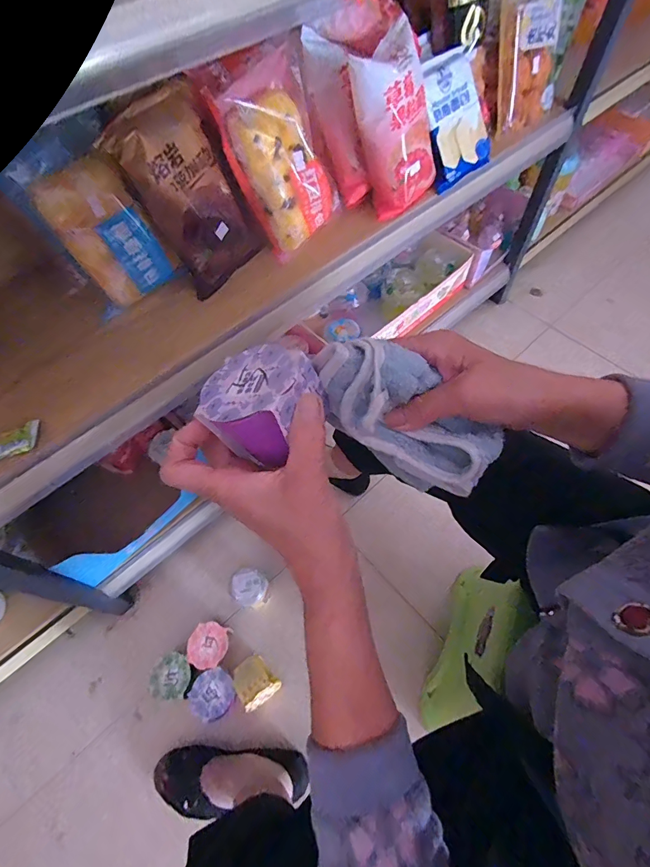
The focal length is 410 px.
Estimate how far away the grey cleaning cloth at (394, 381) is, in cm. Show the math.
Opposite edges: (324, 346), (482, 477)
Real size ≈ 14.5 cm
Apparent size = √((482 - 324)² + (477 - 346)²) = 205 px
Depth = focal length × real size / apparent size = 410 × 14.5 / 205 = 29.0 cm
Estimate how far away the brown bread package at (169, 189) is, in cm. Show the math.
Opposite edges: (134, 100), (244, 265)
Real size ≈ 24.7 cm
Apparent size = √((244 - 134)² + (265 - 100)²) = 198 px
Depth = focal length × real size / apparent size = 410 × 24.7 / 198 = 51.1 cm
